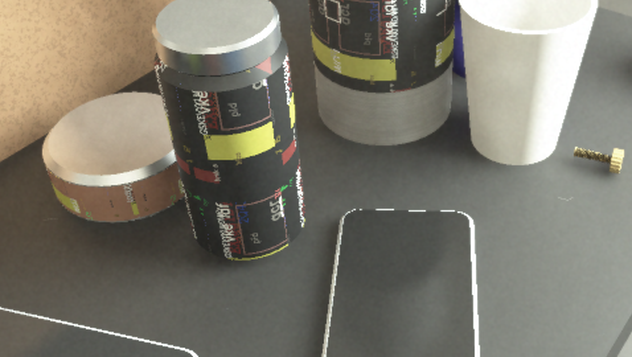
* **the jar seen at (232, 120)-the bolt seen at (603, 158) closer to camera:** The jar.
* **point (303, 93)-the cup seen at (522, 62) closer to camera:** The cup seen at (522, 62).
* **point (31, 41)-point (450, 241) closer to camera:** Point (450, 241).
* **point (282, 91)-point (168, 139) closer to camera:** Point (282, 91).
* **point (89, 273)-point (150, 82) closer to camera:** Point (89, 273).
